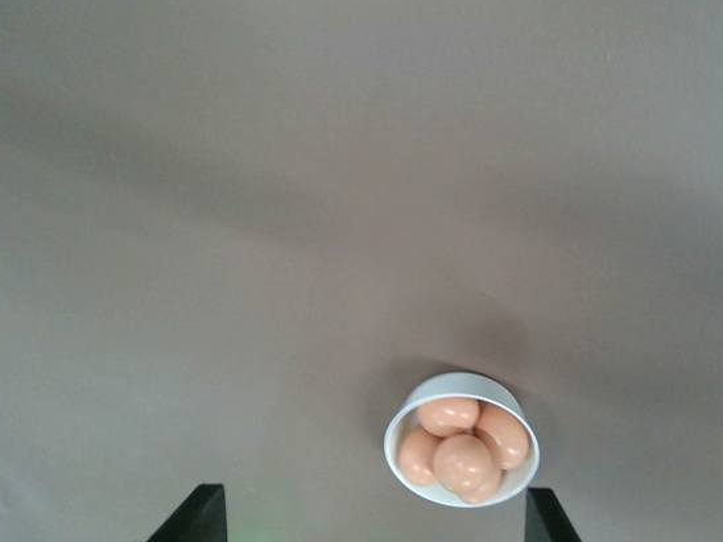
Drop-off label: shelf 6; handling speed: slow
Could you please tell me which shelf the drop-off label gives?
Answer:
Shelf 6
does the tool need to go right to center on the egg at pixel 462,458
Reply YES or NO.
Answer:
YES
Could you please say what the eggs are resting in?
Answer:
In a white bowl
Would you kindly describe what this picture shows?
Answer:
A white bowl holding several brownish-pink eggs sits on a plain grey surface, with two dark gripper tips at the bottom edge.
Would you say the round white bowl at pixel 412,418 is left or right of the gripper?
Answer:
right
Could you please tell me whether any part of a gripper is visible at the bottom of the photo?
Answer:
Yes, two dark gripper tips are visible at the bottom edge.
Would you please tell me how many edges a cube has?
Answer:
A cube has twelve edges.
How far past the fingertips, in the pointing direction, is the egg at pixel 462,458?
Answer:
approximately 187 mm
